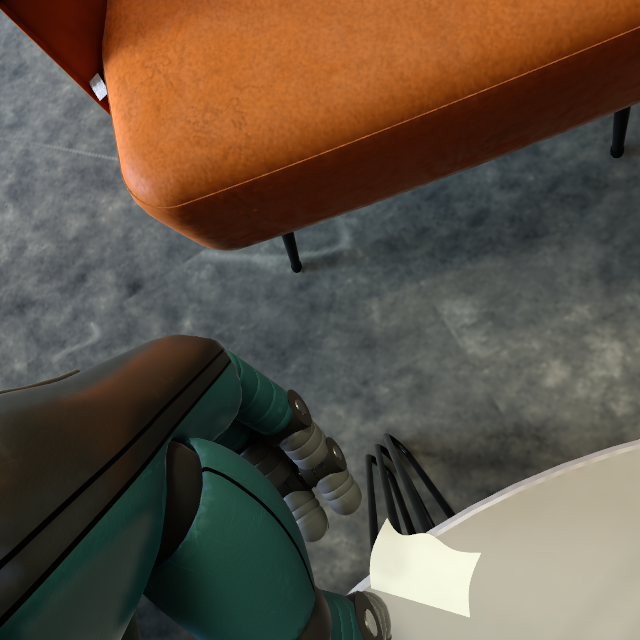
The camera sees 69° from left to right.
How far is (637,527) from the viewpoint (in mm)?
172

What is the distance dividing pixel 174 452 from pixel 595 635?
178 millimetres

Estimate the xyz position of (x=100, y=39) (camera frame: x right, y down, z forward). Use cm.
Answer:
(-21.5, -27.5, 46.0)

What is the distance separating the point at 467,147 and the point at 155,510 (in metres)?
0.471

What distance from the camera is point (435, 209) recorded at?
2.477ft

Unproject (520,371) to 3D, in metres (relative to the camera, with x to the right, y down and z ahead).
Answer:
(0.300, 0.077, 0.701)

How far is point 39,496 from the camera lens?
0.058m

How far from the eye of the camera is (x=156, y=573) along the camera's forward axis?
3.15 inches

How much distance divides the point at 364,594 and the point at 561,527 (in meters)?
0.088

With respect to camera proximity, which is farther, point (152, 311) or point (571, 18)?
point (152, 311)

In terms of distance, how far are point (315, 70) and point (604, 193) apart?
531 mm

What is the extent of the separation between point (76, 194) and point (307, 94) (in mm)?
686

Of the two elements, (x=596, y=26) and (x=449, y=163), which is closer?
(x=596, y=26)

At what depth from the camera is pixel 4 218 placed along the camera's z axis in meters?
0.933

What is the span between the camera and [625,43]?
0.375 metres

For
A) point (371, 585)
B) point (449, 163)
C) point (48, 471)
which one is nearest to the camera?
point (48, 471)

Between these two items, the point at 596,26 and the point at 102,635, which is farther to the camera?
the point at 596,26

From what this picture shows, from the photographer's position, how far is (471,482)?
69.7 centimetres

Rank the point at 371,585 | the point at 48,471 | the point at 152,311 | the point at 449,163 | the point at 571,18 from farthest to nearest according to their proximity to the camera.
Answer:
the point at 152,311, the point at 449,163, the point at 571,18, the point at 371,585, the point at 48,471

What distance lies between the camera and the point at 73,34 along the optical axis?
0.439 m

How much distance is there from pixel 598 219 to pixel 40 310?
97.7 centimetres

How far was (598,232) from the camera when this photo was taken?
2.297 ft

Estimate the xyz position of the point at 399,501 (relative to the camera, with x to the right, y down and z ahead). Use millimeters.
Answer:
(106, 242, 624)
